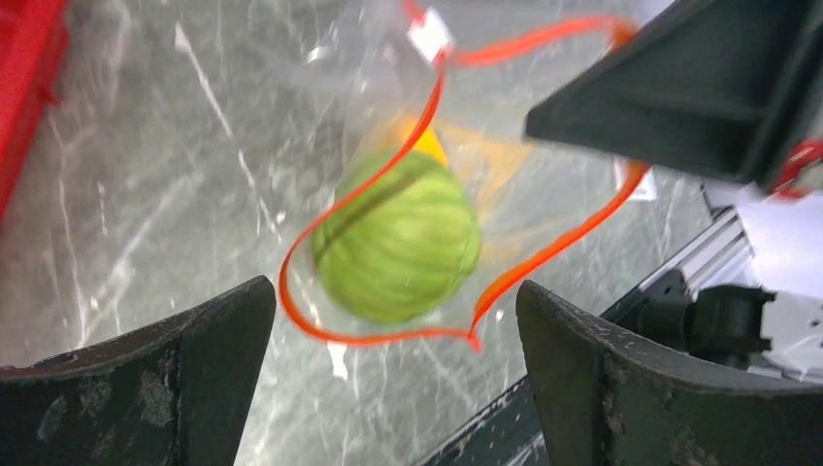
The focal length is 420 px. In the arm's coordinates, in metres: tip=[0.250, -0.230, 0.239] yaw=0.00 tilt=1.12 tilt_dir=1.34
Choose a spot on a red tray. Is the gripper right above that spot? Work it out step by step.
Red tray: pixel (32, 26)
Spot straight below the gripper: (285, 299)
Gap right in the picture ≈ -0.161 m
Gap up in the picture ≈ 0.144 m
Picture right, in the arm's axes = (cos(yaw), sin(yaw)) = (cos(0.00), sin(0.00)) = (1.000, 0.000)
Picture up, in the arm's axes = (-sin(yaw), cos(yaw)) = (0.000, 1.000)
Move = gap right * picture right + gap up * picture up = -0.161 * (1.000, 0.000) + 0.144 * (0.000, 1.000) = (-0.161, 0.144) m
New position = tip + move = (0.250, -0.230) + (-0.161, 0.144) = (0.089, -0.086) m
Length of the move = sqrt((-0.161)^2 + 0.144^2) = 0.216 m
Lined up (within 0.02 m)? 0.216 >= 0.02, so no
